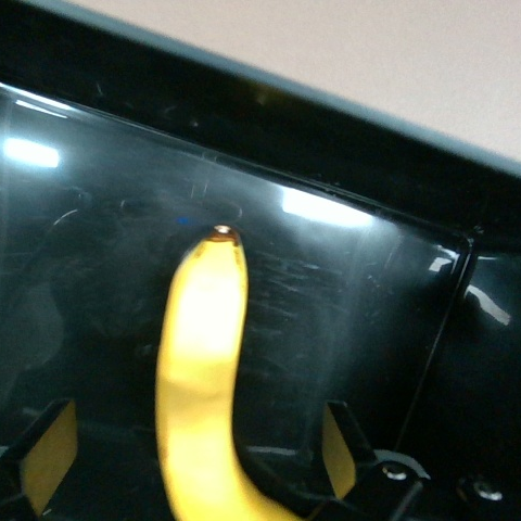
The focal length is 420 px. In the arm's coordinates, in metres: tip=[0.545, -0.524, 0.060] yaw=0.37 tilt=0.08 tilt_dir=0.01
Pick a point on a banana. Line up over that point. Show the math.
Banana: pixel (208, 487)
Going straight down, the gripper lands at: (198, 394)
Error right in the image ≈ 0.003 m
Error up in the image ≈ -0.045 m
Image right, in the arm's axes = (cos(yaw), sin(yaw)) = (cos(0.37), sin(0.37)) = (0.932, 0.362)
Image up, in the arm's axes = (-sin(yaw), cos(yaw)) = (-0.362, 0.932)
Move = error right * image right + error up * image up = 0.003 * (0.932, 0.362) + (-0.045) * (-0.362, 0.932) = (0.019, -0.041) m
New position = tip + move = (0.545, -0.524) + (0.019, -0.041) = (0.564, -0.565) m
Distance to move = sqrt(0.019^2 + (-0.041)^2) = 0.045 m
Lined up already (within 0.02 m)? 0.045 >= 0.02, so no
